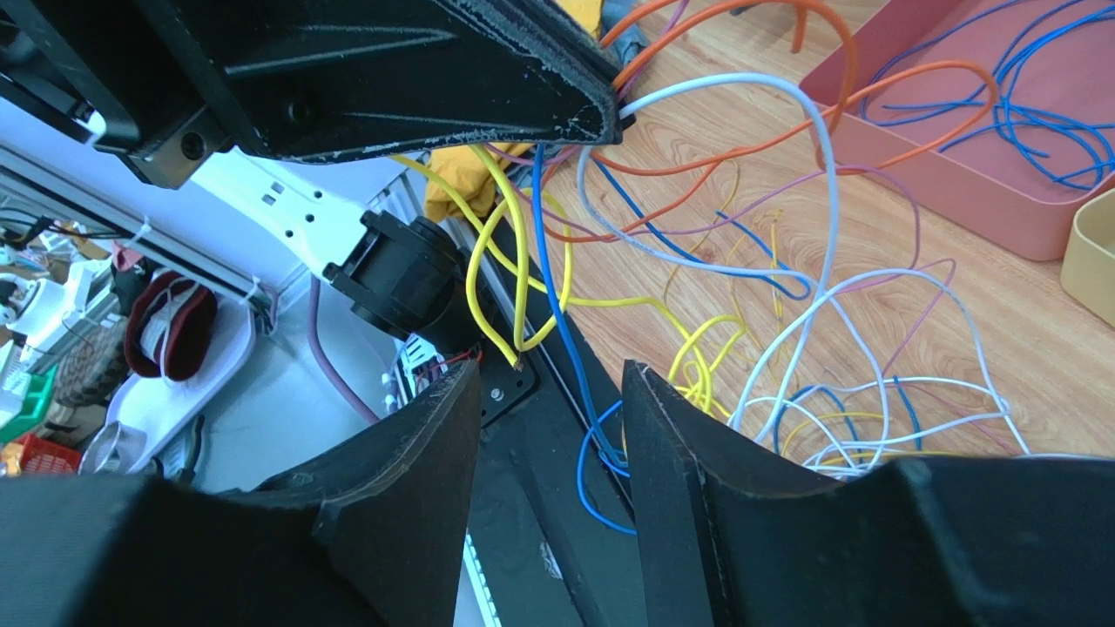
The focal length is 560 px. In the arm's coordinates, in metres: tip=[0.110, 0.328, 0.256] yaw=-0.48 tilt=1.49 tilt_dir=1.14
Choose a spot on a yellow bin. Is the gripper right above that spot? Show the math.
Yellow bin: at (1090, 255)
Where the gripper would land: (762, 543)
Error right in the image ≈ 0.184 m
Error up in the image ≈ 0.101 m
Image right, in the arm's axes = (cos(yaw), sin(yaw)) = (cos(-0.48), sin(-0.48)) = (0.887, -0.462)
Image up, in the arm's axes = (-sin(yaw), cos(yaw)) = (0.462, 0.887)
Move = error right × image right + error up × image up = 0.184 × (0.887, -0.462) + 0.101 × (0.462, 0.887) = (0.210, 0.005) m
Goal = tip + move = (0.110, 0.328) + (0.210, 0.005) = (0.320, 0.333) m
Length of the move = √(0.210² + 0.005²) = 0.210 m
Lined up (within 0.02 m)? 0.210 ≥ 0.02, so no
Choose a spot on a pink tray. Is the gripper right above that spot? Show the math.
Pink tray: at (977, 184)
Where the gripper would land: (762, 543)
Error right in the image ≈ 0.160 m
Error up in the image ≈ 0.158 m
Image right, in the arm's axes = (cos(yaw), sin(yaw)) = (cos(-0.48), sin(-0.48)) = (0.887, -0.462)
Image up, in the arm's axes = (-sin(yaw), cos(yaw)) = (0.462, 0.887)
Move = error right × image right + error up × image up = 0.160 × (0.887, -0.462) + 0.158 × (0.462, 0.887) = (0.215, 0.066) m
Goal = tip + move = (0.110, 0.328) + (0.215, 0.066) = (0.325, 0.394) m
Length of the move = √(0.215² + 0.066²) = 0.225 m
Lined up (within 0.02 m)? 0.225 ≥ 0.02, so no
